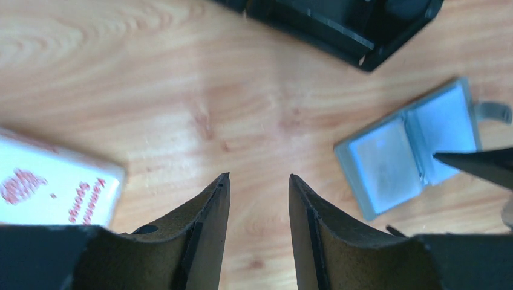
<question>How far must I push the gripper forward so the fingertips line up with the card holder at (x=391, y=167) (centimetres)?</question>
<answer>7.9 centimetres.</answer>
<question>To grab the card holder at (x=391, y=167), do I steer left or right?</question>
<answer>Right.</answer>
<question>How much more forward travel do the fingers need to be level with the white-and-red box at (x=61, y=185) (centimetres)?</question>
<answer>2.8 centimetres.</answer>
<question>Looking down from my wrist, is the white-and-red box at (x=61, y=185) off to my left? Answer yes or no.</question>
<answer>Yes.</answer>
